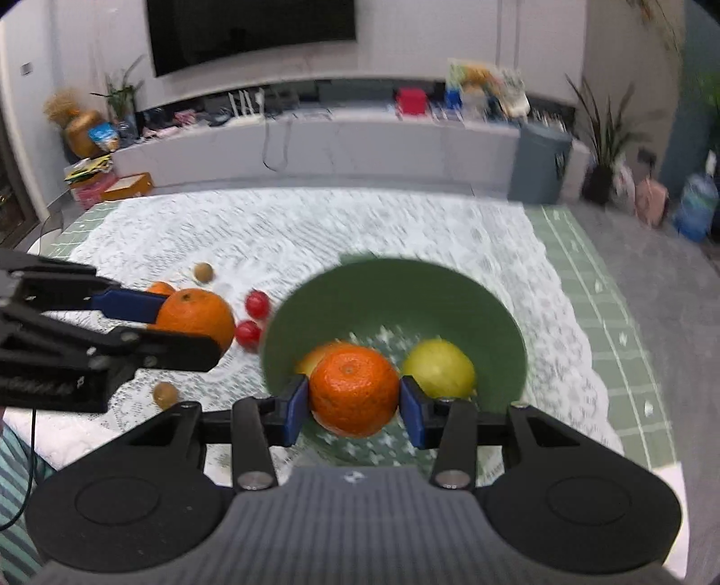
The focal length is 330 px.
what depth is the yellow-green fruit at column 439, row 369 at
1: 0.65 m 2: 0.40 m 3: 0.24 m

3

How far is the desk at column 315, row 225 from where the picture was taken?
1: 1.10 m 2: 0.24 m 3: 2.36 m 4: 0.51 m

4

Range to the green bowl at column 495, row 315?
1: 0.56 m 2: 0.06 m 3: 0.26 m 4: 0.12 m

3

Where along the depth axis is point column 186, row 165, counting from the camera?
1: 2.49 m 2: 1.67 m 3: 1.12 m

2

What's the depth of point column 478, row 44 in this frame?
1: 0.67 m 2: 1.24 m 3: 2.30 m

2

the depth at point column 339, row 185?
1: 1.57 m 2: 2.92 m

1

